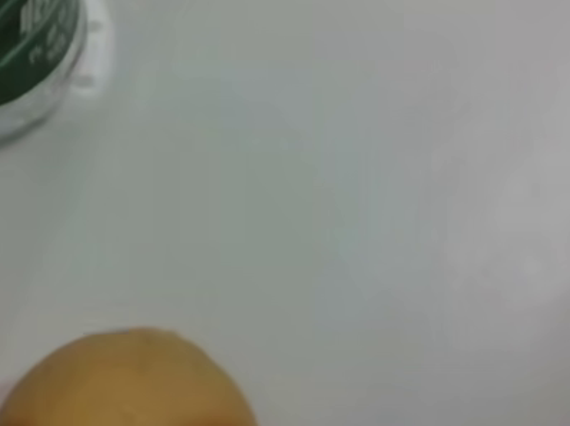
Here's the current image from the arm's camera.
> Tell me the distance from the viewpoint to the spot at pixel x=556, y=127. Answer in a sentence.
The camera is 247 millimetres from the spot at pixel x=556, y=127.
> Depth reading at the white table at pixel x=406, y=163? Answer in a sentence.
It's 243 millimetres away.
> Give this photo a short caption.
Two partly seen objects on a pale surface
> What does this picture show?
A pale grey surface with a rounded orange-tan object at the bottom left and part of a clear and green item with white lettering at the top left.
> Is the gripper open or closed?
Can't tell from this view
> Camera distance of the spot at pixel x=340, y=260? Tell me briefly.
Roughly 235 millimetres.
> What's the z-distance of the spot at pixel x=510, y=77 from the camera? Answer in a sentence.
The spot at pixel x=510, y=77 sits about 250 millimetres away.
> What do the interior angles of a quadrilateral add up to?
The interior angles of a quadrilateral add up to 360 degrees.
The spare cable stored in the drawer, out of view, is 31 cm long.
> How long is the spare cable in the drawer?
The spare cable is 31 cm long.
